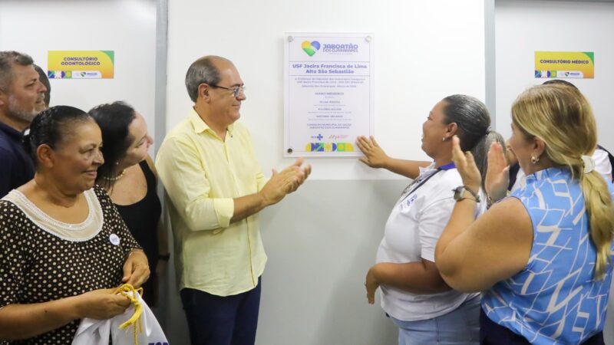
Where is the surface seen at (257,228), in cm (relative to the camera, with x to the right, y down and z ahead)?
(-23, 26, 218)

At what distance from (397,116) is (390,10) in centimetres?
54

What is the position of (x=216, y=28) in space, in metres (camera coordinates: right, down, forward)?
(-0.45, -0.72, 2.38)

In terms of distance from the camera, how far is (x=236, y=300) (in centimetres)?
203

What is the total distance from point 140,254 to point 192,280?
43 centimetres

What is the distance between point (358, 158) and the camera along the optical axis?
8.08 ft

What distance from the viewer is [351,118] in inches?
96.3

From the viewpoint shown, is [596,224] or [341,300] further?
[341,300]

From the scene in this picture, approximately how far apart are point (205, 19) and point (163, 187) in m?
0.87

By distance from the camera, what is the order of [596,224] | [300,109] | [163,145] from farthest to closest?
[300,109], [163,145], [596,224]

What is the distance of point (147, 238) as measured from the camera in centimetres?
198

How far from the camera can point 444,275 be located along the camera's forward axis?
1.41 metres

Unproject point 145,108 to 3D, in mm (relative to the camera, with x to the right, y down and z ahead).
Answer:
(-860, -341, 2529)

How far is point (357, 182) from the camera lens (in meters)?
2.47

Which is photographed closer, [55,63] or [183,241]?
[183,241]

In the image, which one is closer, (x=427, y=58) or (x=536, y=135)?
(x=536, y=135)

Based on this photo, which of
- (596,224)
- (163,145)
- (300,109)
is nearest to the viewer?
(596,224)

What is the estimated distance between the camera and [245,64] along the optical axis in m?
2.39

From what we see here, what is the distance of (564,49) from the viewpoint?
2689mm

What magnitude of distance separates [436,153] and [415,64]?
765 millimetres

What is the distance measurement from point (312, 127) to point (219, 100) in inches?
22.7

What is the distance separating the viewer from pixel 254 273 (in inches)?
81.7

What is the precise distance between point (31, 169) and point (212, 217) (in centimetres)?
68
